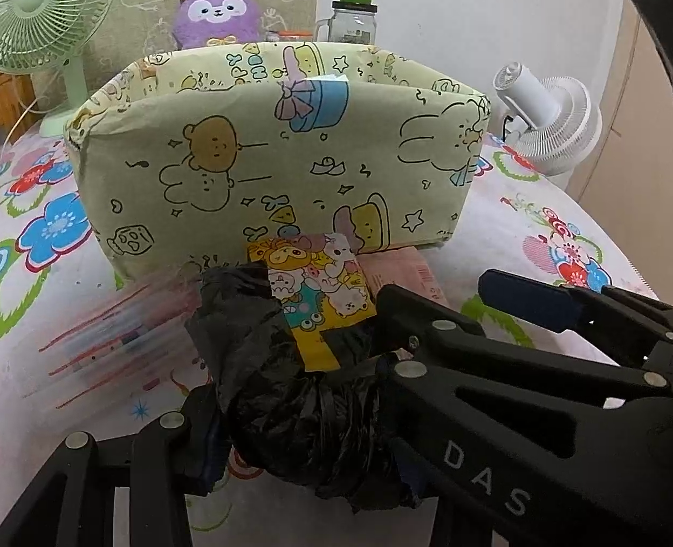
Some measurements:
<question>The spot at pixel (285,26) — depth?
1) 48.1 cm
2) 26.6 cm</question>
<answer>1</answer>
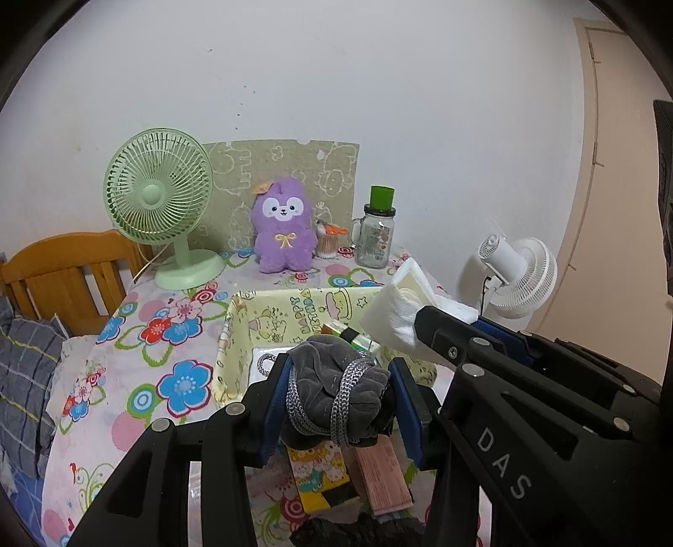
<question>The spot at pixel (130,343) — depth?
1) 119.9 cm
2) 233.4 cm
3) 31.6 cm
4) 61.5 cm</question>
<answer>3</answer>
